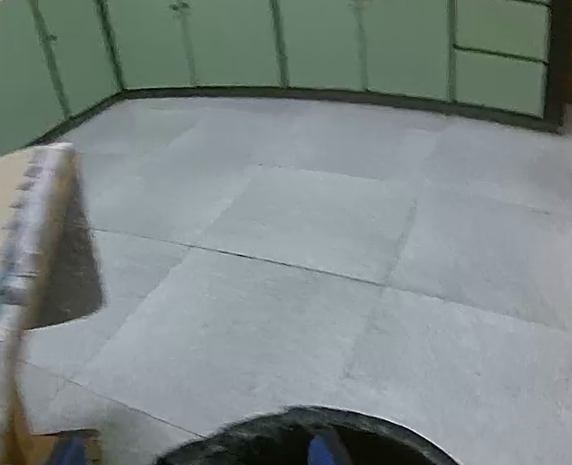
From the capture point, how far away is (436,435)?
73.8 cm

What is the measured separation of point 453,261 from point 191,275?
2.012ft

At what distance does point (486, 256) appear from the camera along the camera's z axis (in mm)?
1134

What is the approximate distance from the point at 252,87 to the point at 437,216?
1242 mm

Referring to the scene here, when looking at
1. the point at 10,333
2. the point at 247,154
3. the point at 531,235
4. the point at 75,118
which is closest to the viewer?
the point at 10,333

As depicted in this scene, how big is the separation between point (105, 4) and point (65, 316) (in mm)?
2095

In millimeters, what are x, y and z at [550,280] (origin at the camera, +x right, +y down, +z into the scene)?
(620, 85, 1048)

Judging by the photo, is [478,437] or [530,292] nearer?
[478,437]

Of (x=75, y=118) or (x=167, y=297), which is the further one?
(x=75, y=118)

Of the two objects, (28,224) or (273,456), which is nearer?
(28,224)

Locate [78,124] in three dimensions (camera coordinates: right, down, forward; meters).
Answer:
(-0.983, -0.555, 2.257)

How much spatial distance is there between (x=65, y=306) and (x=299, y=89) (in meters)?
1.681

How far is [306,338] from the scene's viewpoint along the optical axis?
0.948 meters

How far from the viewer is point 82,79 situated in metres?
2.222

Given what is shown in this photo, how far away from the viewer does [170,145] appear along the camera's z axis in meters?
1.862

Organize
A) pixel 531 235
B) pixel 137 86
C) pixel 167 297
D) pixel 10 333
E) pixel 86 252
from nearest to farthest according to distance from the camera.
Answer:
pixel 10 333 → pixel 86 252 → pixel 167 297 → pixel 531 235 → pixel 137 86

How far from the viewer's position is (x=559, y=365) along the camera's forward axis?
0.837 metres

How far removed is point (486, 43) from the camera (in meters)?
1.700

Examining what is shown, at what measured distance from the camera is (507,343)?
89.6 centimetres

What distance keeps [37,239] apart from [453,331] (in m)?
0.801

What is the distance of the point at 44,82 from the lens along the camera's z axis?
200.7 centimetres

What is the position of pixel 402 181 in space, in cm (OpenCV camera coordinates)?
(34.7, -15.9, 146.2)

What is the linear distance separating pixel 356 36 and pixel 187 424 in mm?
1643
